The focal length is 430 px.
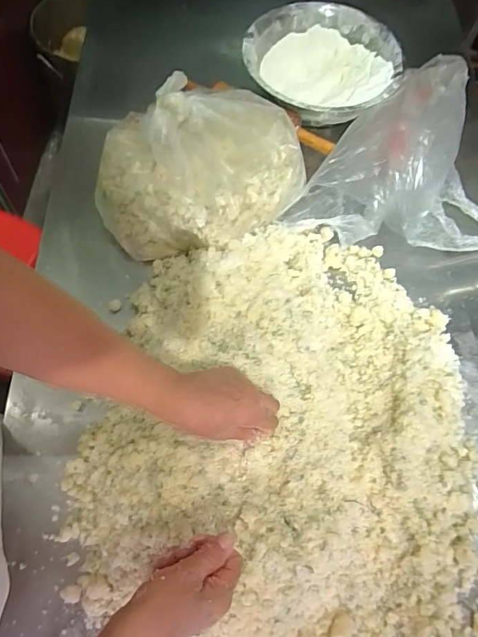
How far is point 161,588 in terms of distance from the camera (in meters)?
0.311

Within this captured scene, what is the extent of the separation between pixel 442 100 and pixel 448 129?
0.335 ft

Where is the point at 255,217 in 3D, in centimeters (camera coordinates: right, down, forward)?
(2.3, -14.8, 67.2)

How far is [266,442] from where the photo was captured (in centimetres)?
50.5

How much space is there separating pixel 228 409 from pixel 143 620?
0.202 metres

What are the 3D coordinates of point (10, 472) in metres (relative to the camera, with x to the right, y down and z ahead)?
(-0.294, 0.200, 0.514)

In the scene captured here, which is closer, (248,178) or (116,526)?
(116,526)

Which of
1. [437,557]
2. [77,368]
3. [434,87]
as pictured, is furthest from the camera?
[434,87]

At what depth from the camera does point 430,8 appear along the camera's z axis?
1080 millimetres

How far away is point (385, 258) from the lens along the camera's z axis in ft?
2.371

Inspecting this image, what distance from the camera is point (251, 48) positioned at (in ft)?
2.837

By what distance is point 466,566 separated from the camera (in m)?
0.496

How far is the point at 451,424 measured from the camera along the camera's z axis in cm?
57.8

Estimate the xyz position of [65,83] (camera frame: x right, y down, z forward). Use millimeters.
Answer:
(-641, -851, 1664)

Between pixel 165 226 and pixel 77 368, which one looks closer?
pixel 77 368

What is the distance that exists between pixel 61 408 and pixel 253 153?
47.9 cm

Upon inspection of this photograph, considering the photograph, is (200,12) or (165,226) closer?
(165,226)

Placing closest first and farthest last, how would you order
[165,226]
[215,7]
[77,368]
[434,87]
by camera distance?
[77,368], [165,226], [434,87], [215,7]

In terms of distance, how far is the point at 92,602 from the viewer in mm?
448

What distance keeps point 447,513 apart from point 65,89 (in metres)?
1.844

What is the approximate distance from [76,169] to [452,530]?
6.394ft

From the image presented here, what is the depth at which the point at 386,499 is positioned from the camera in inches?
19.55

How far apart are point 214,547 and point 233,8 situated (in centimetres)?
117.9
